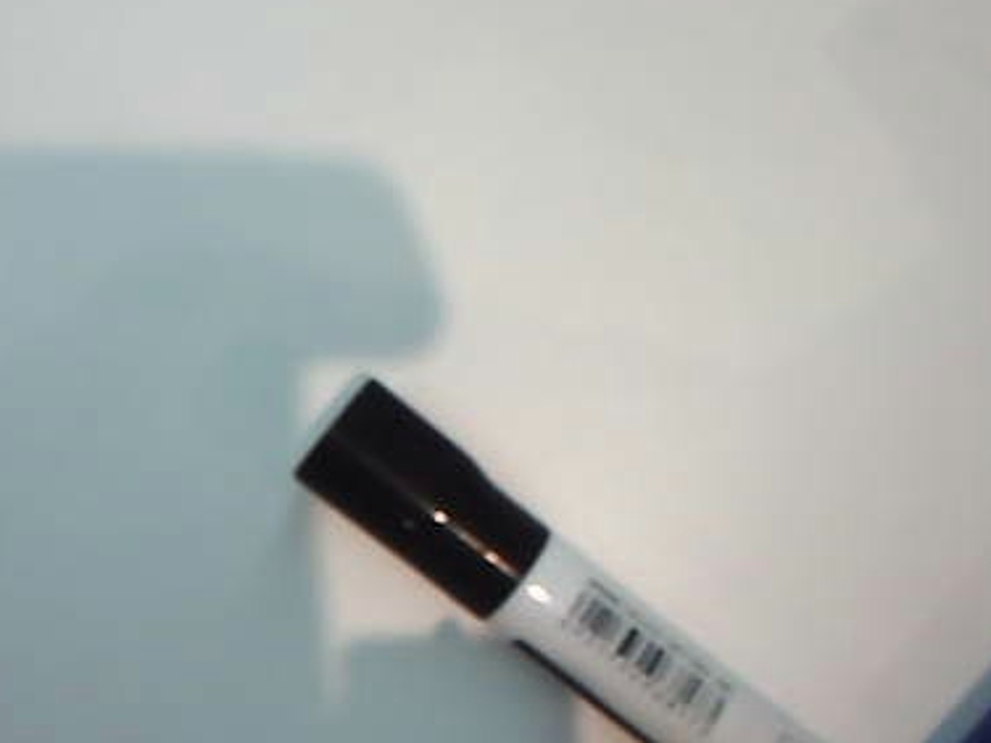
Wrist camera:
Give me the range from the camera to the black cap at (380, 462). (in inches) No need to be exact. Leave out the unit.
6
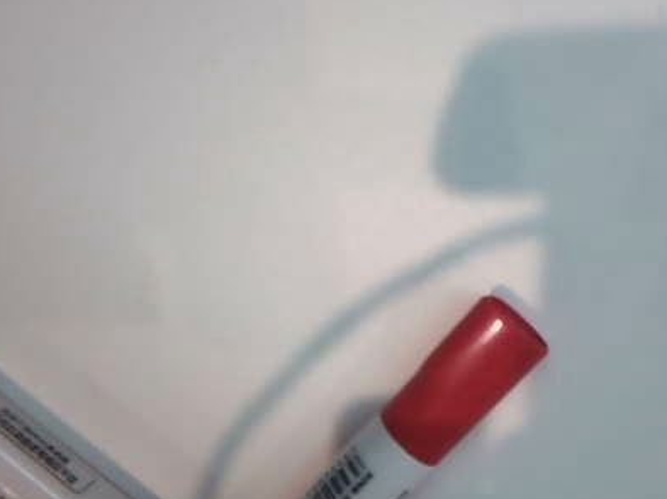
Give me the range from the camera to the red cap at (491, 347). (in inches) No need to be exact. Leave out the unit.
5
